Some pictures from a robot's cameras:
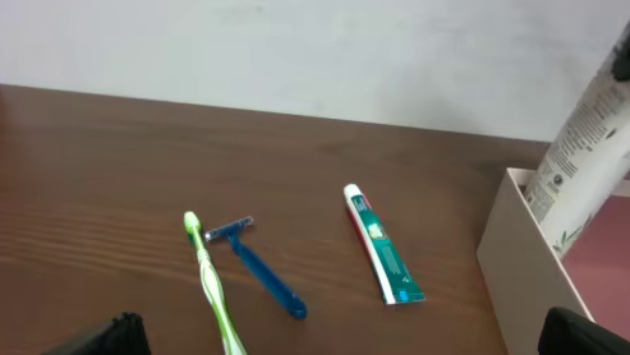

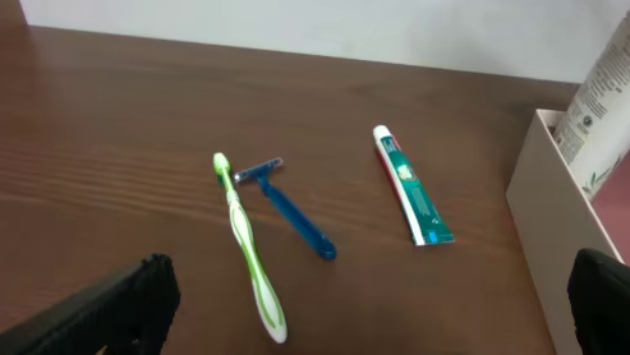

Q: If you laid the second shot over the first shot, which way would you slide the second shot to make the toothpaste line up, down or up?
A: Down
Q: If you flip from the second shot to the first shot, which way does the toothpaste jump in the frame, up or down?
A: Down
